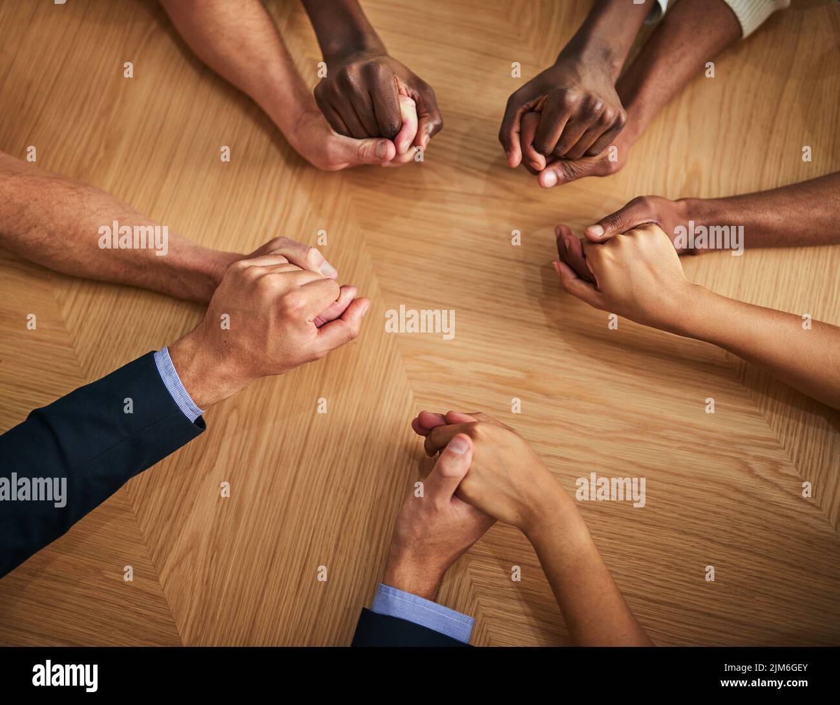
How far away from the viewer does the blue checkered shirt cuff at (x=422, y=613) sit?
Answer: approximately 745 millimetres
